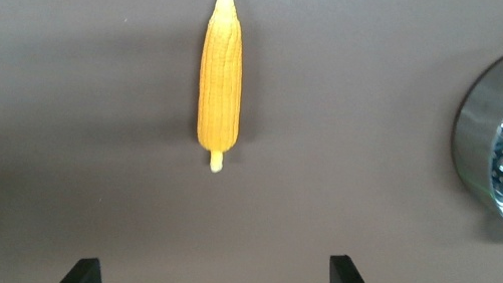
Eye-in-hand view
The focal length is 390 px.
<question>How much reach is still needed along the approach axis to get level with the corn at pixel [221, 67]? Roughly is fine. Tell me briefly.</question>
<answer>That'd be 11 inches.</answer>
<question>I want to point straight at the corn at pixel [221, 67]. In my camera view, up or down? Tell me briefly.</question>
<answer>The answer is up.</answer>
